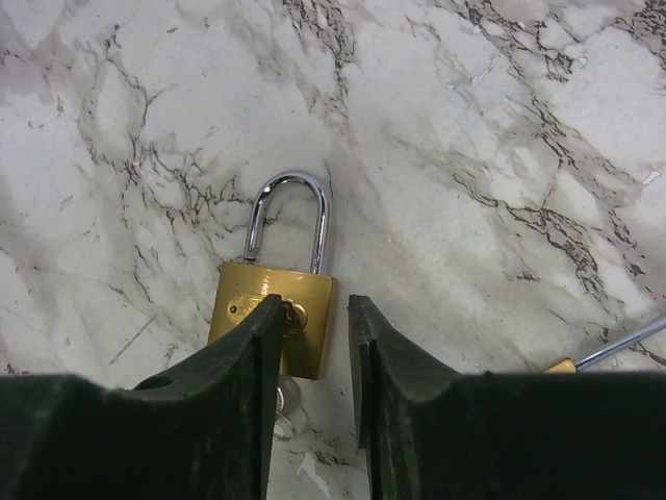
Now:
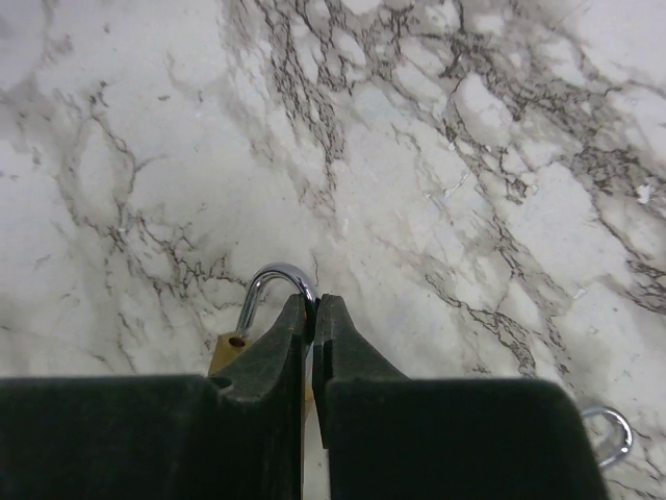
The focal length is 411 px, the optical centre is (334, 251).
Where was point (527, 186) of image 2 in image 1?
[572, 60]
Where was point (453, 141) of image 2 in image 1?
[478, 23]
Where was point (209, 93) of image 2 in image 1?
[215, 17]
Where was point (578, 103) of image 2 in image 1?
out of view
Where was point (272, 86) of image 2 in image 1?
[277, 0]
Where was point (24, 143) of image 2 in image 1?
[49, 93]
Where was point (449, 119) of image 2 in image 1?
[472, 1]
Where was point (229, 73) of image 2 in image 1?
out of view
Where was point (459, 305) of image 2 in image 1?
[496, 205]
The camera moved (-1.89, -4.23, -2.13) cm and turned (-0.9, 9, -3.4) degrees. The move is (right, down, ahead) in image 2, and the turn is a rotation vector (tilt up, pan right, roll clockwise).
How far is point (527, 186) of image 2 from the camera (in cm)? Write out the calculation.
Same point in image 1: (572, 60)
Lens distortion: small
With the camera's turn undone = (572, 60) rotated by (0.9, -9, 3.4) degrees = (504, 78)
Shift in y = 78 - 186 = -108 px
Pixels from centre = 78 - 251 = -173 px
Depth = (focal length * move down - pixels from centre * move ahead) / shift = (411 * (-4.23) - (-173) * (-2.13)) / (-108) = (-1738.53 - 368.49) / (-108) = -2107.02 / (-108) = 19.5 cm
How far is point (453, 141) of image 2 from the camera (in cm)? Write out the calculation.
Same point in image 1: (478, 23)
Lens distortion: small
With the camera's turn undone = (478, 23) rotated by (0.9, -9, 3.4) degrees = (422, 31)
Shift in y = 31 - 141 = -110 px
Pixels from centre = 31 - 251 = -220 px
Depth = (focal length * move down - pixels from centre * move ahead) / shift = (411 * (-4.23) - (-220) * (-2.13)) / (-110) = (-1738.53 - 468.6) / (-110) = -2207.13 / (-110) = 20.1 cm
